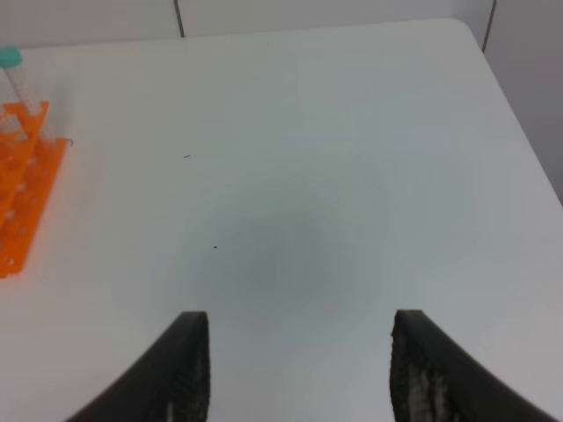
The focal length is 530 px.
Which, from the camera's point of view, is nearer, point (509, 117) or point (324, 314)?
point (324, 314)

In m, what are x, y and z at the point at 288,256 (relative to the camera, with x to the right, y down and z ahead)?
(0.005, 0.038, 0.456)

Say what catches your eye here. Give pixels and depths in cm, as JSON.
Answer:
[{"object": "rack", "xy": [22, 194], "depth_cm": 48.4}]

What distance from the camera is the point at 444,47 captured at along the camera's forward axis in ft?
2.182

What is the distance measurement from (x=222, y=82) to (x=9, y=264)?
1.007 ft

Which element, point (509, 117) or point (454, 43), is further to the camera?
point (454, 43)

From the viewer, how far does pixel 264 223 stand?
1.580ft

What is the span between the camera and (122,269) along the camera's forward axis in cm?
45.2

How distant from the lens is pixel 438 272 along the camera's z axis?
1.439 feet

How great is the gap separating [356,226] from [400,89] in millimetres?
216

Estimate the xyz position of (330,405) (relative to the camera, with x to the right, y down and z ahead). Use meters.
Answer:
(0.032, 0.133, 0.369)

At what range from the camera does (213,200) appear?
1.649ft

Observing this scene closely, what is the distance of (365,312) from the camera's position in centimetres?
41.6

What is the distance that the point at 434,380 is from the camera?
0.093 metres

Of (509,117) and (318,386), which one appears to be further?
(509,117)

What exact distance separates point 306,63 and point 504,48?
0.973 feet

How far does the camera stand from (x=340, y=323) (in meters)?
0.410

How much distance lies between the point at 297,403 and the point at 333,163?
245mm
